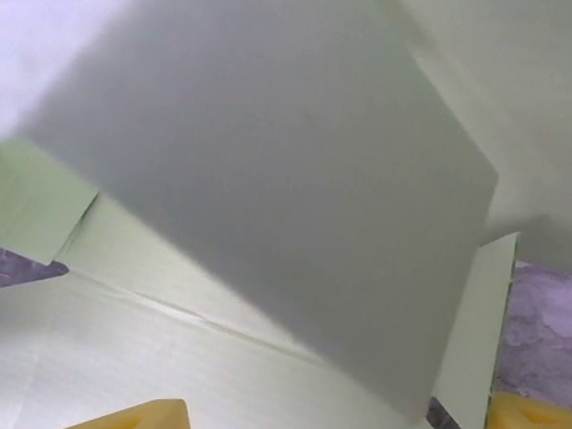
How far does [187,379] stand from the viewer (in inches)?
7.16

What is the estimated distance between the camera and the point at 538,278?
5.45 inches

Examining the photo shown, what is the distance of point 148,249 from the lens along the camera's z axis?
0.680ft

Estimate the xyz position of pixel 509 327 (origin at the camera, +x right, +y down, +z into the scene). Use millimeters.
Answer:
(63, 32, 138)

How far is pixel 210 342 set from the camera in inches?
7.16

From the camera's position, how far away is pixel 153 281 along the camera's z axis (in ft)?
0.66

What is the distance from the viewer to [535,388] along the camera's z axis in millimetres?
130

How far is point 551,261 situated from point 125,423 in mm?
112

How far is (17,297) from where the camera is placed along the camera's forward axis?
235 mm

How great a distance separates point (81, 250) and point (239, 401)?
0.333 feet

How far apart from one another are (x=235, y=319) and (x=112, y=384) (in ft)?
0.19

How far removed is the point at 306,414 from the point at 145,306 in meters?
0.08

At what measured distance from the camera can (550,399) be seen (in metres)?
0.13

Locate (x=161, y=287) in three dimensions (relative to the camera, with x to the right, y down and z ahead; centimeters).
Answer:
(-4.8, 2.8, 19.9)

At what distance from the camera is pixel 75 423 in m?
0.20

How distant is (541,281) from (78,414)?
17.5cm

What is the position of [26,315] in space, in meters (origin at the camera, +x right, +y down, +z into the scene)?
(-0.114, 0.045, 0.230)
